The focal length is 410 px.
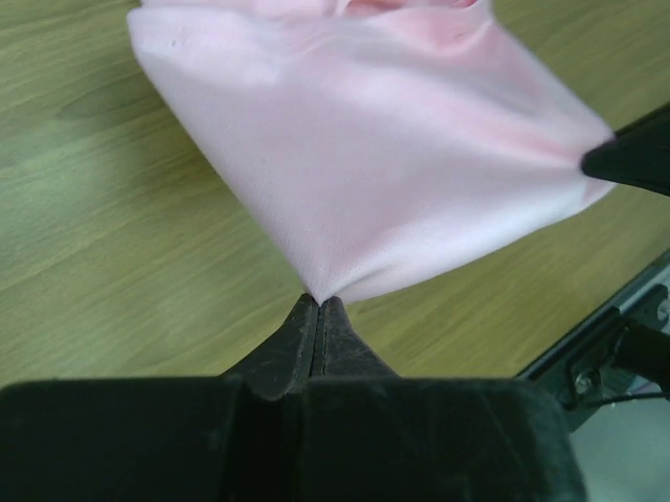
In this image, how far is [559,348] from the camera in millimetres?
485

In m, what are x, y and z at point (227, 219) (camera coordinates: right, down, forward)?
(-0.073, -0.025, 0.272)

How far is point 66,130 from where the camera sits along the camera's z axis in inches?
8.68

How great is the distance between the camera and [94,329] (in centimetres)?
25.0

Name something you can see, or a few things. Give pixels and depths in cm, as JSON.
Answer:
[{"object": "pinched cloth", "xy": [366, 157], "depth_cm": 22.1}]

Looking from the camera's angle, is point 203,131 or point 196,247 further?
point 196,247

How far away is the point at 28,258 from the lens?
0.227 meters

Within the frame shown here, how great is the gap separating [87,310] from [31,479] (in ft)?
0.832

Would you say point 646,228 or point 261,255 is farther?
point 646,228

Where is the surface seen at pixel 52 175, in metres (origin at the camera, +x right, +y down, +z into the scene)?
(-0.157, -0.045, 0.223)

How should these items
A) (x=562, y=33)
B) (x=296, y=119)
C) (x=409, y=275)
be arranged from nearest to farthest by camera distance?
(x=409, y=275) → (x=296, y=119) → (x=562, y=33)

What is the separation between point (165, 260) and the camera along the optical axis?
0.854ft

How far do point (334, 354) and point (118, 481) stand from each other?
6.2 centimetres

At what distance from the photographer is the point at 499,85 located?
0.800ft

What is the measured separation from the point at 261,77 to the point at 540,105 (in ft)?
0.530

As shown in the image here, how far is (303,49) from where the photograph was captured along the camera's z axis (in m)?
0.236

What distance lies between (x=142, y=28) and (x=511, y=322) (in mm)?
406

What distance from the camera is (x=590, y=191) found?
0.238 m
